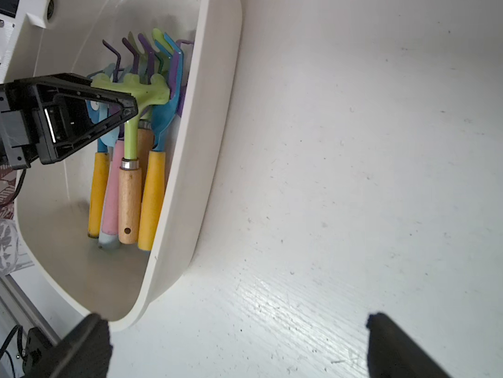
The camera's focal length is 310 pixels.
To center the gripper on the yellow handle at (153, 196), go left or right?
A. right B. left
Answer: B.
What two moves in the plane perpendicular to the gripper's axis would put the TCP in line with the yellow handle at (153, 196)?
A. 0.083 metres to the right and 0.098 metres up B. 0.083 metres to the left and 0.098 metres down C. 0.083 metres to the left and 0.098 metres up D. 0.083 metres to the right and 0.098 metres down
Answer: B.
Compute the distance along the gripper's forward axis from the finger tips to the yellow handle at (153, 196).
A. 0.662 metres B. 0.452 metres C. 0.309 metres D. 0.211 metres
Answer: D.
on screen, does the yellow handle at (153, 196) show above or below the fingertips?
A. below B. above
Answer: B.
